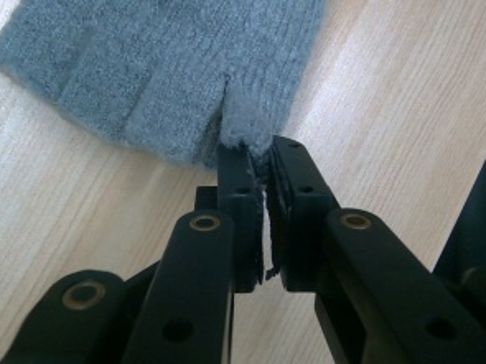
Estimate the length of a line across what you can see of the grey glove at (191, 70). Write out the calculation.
True size ~ 10.0 cm
Endpoints: (2, 70), (302, 70)
Size in the image = 302 - 2 = 300 px
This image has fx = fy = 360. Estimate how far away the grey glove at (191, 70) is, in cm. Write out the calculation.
Distance from the camera = focal length * true size / size in the image = 360 * 10.0 / 300 = 12.0 cm
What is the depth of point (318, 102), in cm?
14.3
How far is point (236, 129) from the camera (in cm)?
10.3
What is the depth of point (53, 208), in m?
0.126
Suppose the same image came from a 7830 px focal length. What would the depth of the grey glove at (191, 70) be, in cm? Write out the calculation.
Distance from the camera = focal length * true size / size in the image = 7830 * 10.0 / 300 = 261.0 cm
